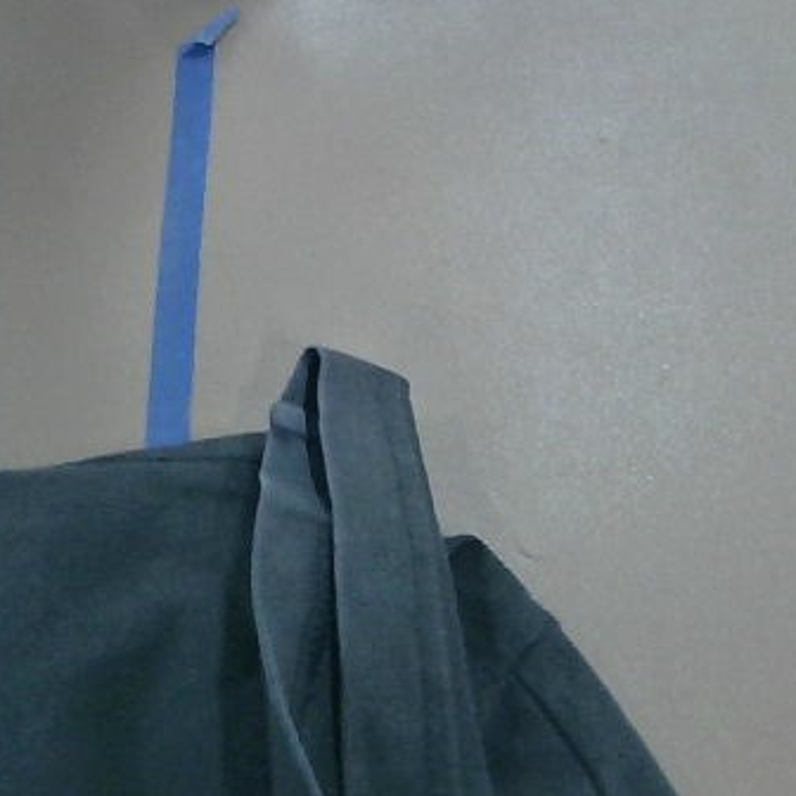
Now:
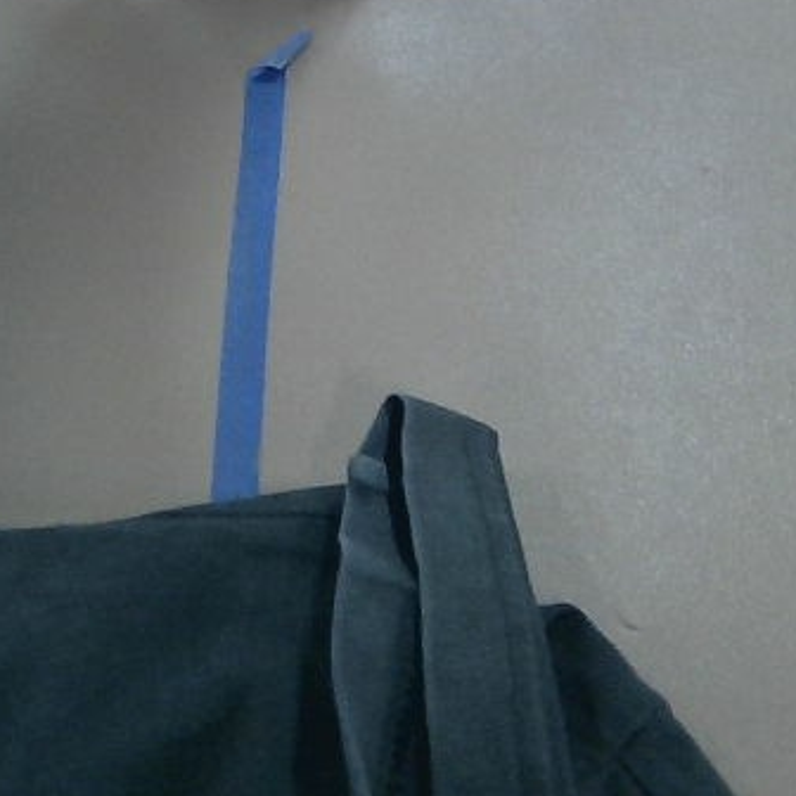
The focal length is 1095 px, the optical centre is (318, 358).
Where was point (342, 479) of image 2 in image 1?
[265, 425]
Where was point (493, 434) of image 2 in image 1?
[404, 383]
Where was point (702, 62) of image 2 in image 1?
[602, 41]
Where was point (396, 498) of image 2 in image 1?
[313, 441]
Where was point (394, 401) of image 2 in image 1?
[312, 353]
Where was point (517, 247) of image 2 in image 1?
[430, 213]
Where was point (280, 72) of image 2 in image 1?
[209, 48]
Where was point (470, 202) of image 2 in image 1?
[386, 171]
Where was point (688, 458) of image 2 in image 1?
[582, 404]
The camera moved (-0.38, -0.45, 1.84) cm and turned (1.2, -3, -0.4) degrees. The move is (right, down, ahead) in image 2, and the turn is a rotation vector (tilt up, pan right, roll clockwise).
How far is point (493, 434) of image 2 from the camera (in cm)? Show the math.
Match in image 1: (404, 383)
Lens distortion: small
Without the rotation = (404, 383) rotated by (-1.2, 3, 0.4) degrees = (462, 407)
Disparity in x = 462 - 493 = -31 px
Pixels from centre = 462 - 318 = 144 px
Depth = (focal length × move right - pixels from centre × move ahead) / disparity = (1095 × (-0.38) - 144 × 1.84) / (-31) = (-416.1 - 264.96) / (-31) = -681.06 / (-31) = 22.0 cm
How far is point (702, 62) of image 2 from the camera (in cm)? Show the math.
Match in image 1: (602, 41)
Lens distortion: small
Without the rotation = (602, 41) rotated by (-1.2, 3, 0.4) degrees = (664, 63)
Disparity in x = 664 - 702 = -38 px
Pixels from centre = 664 - 318 = 346 px
Depth = (focal length × move right - pixels from centre × move ahead) / disparity = (1095 × (-0.38) - 346 × 1.84) / (-38) = (-416.1 - 636.64) / (-38) = -1052.74 / (-38) = 27.7 cm
